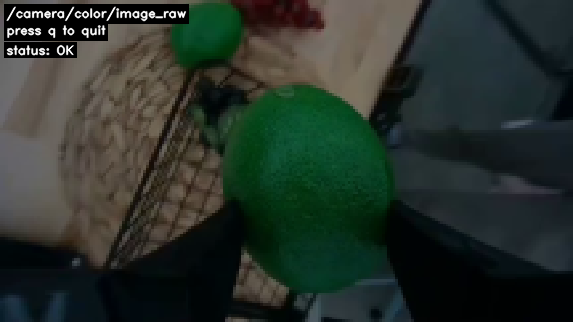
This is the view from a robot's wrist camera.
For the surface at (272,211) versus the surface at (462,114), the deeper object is the surface at (462,114).
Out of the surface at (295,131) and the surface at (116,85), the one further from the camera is the surface at (116,85).
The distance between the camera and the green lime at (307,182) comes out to four inches.
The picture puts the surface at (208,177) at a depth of sixteen inches.
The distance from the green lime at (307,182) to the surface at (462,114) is seventy-seven inches.
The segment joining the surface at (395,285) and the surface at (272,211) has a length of seventy-five inches.
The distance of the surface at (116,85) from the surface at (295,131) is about thirteen inches.
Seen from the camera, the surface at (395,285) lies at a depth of sixty-eight inches.
